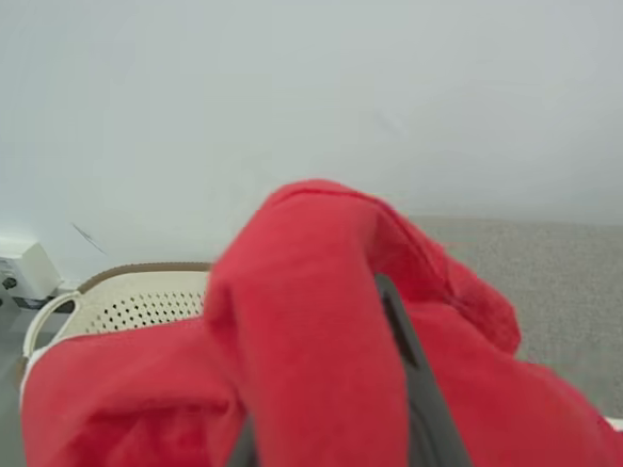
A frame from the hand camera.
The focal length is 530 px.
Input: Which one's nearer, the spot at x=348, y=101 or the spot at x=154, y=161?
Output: the spot at x=348, y=101
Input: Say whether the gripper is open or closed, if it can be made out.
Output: Mostly hidden; can't tell
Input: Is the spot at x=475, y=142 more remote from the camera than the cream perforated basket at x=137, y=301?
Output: no
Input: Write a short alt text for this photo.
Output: Red fabric held up before a perforated basket
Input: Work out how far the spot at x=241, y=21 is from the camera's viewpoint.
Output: 18.7 inches
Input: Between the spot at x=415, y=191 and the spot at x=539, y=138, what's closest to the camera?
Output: the spot at x=539, y=138
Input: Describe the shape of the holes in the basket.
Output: Small and round
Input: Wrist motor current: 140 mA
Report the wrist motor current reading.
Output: The wrist motor current is 140 mA.
